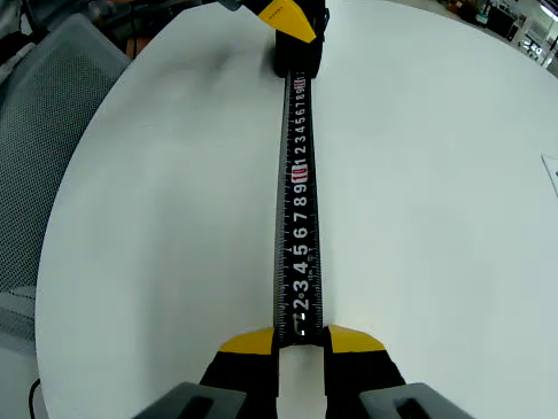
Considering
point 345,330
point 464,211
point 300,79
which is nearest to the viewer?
point 345,330

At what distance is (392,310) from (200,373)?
12.4 centimetres

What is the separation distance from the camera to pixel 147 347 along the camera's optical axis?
0.126 meters

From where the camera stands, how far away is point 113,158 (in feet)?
0.640

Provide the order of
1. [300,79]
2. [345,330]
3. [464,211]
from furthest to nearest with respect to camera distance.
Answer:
[300,79] > [464,211] > [345,330]

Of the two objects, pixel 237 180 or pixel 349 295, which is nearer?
pixel 349 295

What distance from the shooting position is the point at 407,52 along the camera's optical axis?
0.242m

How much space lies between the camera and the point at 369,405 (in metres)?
0.046

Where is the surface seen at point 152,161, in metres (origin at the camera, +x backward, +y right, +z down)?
(-0.187, -0.110, -0.041)

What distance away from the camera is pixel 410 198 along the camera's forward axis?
15.5 cm

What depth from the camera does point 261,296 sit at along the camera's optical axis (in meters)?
0.137

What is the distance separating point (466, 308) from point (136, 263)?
9.20 inches

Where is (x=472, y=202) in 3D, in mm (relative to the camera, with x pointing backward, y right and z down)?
(-149, 153, -6)

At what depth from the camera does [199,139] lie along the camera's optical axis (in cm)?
19.1

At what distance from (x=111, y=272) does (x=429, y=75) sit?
379mm

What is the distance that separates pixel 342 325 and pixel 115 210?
19.1 centimetres

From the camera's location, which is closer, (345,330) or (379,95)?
(345,330)

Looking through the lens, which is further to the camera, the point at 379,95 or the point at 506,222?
the point at 379,95

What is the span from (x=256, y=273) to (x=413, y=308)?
100 mm

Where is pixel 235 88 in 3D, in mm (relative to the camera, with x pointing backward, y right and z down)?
(-216, -45, -118)

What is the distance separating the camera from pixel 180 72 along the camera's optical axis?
0.799ft

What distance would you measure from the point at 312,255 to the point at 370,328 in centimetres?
5.8

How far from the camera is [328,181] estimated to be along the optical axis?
165mm
